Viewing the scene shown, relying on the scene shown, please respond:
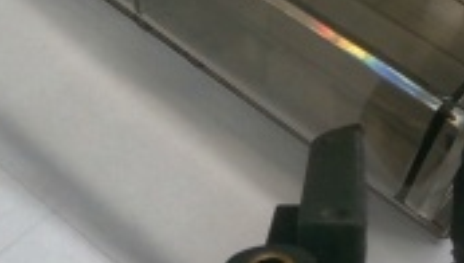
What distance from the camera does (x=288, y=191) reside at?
196 millimetres

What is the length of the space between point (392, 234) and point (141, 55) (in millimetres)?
116

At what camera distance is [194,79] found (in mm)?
226

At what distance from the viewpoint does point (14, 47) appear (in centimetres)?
23.4

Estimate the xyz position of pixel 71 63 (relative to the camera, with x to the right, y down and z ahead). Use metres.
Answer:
(-0.057, -0.025, 0.230)

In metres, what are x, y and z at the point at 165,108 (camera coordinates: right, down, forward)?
(-0.023, -0.008, 0.217)

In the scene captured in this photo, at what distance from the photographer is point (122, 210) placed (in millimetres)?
193

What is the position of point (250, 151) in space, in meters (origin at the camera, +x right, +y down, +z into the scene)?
(0.007, 0.007, 0.206)

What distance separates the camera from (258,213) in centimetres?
19.2

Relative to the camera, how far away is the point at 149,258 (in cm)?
18.3

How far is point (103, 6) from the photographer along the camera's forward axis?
24.7 centimetres

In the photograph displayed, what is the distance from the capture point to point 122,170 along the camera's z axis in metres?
0.202

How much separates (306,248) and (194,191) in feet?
0.409

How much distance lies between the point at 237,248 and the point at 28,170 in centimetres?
7.1

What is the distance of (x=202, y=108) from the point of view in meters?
0.217
